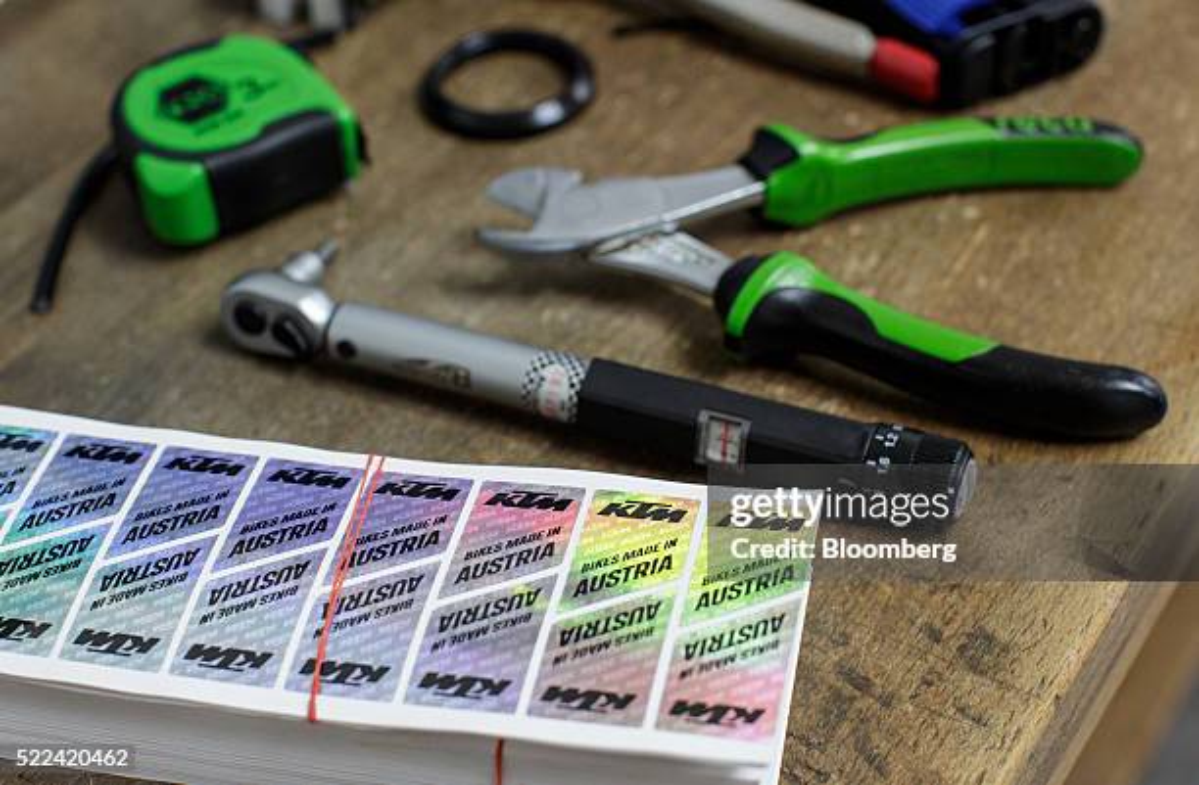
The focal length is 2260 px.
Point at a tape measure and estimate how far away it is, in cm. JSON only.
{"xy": [218, 145], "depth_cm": 62.2}
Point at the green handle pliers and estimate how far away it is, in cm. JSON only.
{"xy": [827, 306], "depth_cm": 57.7}
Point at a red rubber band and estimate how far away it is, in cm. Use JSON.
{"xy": [343, 572], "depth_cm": 51.9}
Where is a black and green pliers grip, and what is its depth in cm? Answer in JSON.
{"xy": [927, 355], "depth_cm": 56.4}
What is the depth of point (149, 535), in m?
0.53
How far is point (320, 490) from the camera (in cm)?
53.6
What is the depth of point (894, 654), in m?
0.53
